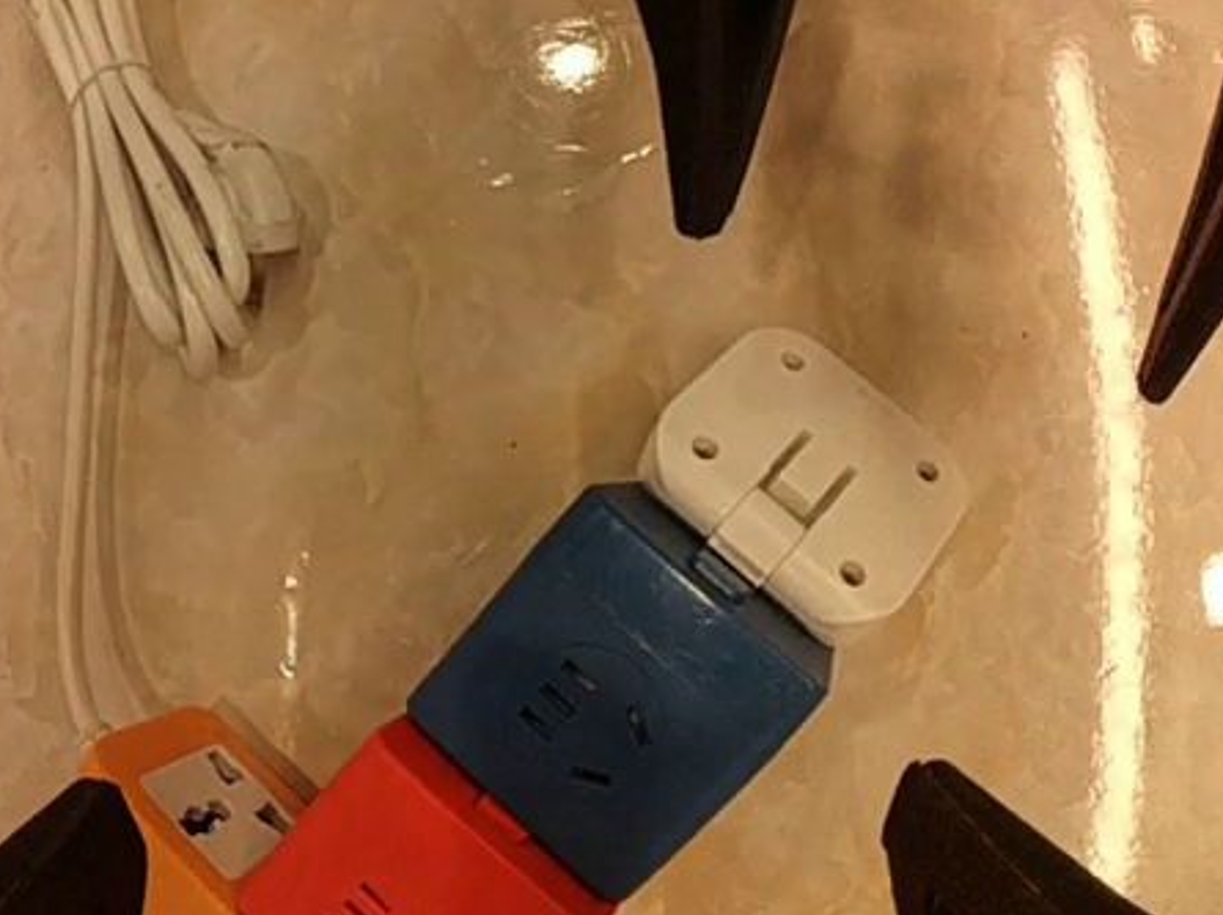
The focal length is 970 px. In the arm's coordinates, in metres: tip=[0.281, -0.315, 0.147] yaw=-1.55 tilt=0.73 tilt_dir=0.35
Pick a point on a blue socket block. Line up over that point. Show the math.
Blue socket block: pixel (625, 680)
Going straight down, the gripper lands at: (624, 723)
Offset right in the picture ≈ 0.000 m
Offset up in the picture ≈ 0.008 m
Picture right, in the arm's axes = (cos(yaw), sin(yaw)) = (cos(-1.55), sin(-1.55)) = (0.021, -1.000)
Picture up, in the arm's axes = (-sin(yaw), cos(yaw)) = (1.000, 0.021)
Move = offset right · picture right + offset up · picture up = 0.000 · (0.021, -1.000) + 0.008 · (1.000, 0.021) = (0.008, 0.000) m
New position = tip + move = (0.281, -0.315) + (0.008, 0.000) = (0.289, -0.315) m
Distance to move = √(0.008² + 0.000²) = 0.008 m
Lined up to begin with (within 0.02 m)? 0.008 < 0.02, so yes
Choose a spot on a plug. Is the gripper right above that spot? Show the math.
Plug: pixel (405, 891)
Going straight down, the gripper lands at: (624, 723)
Offset right in the picture ≈ -0.043 m
Offset up in the picture ≈ -0.035 m
Picture right, in the arm's axes = (cos(yaw), sin(yaw)) = (cos(-1.55), sin(-1.55)) = (0.021, -1.000)
Picture up, in the arm's axes = (-sin(yaw), cos(yaw)) = (1.000, 0.021)
Move = offset right · picture right + offset up · picture up = -0.043 · (0.021, -1.000) + (-0.035) · (1.000, 0.021) = (-0.036, 0.042) m
New position = tip + move = (0.281, -0.315) + (-0.036, 0.042) = (0.245, -0.273) m
Distance to move = √((-0.036)² + 0.042²) = 0.055 m
Lined up (within 0.02 m)? 0.055 ≥ 0.02, so no
